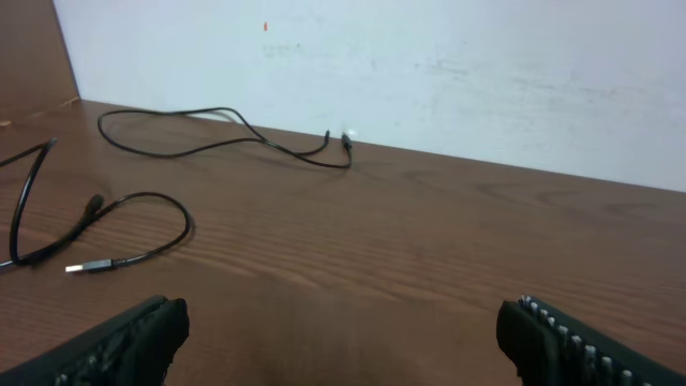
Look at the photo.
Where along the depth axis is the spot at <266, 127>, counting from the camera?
It's roughly 62.3 cm from the lens.
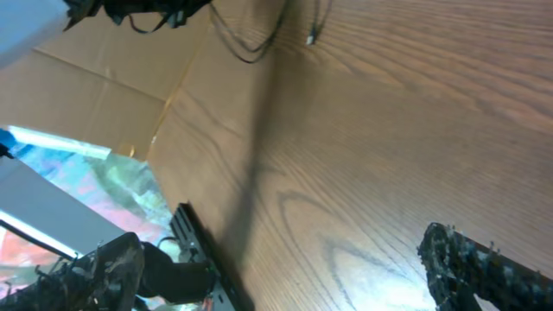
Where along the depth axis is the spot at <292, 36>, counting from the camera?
It's roughly 52.6 cm from the lens.
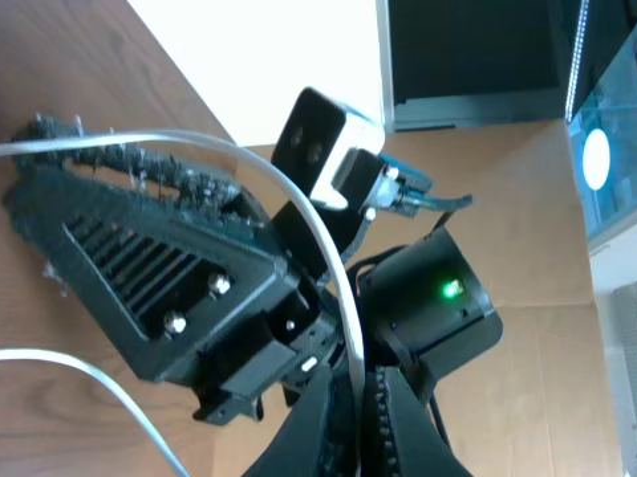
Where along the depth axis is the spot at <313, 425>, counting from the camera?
It's roughly 6.8 cm from the lens.
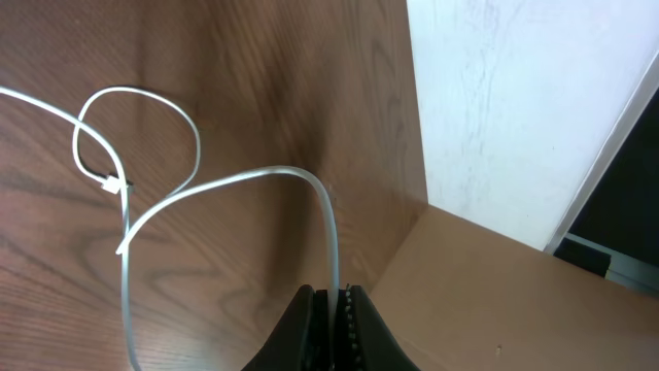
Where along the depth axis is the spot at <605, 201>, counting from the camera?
It's roughly 74.1 cm from the lens.
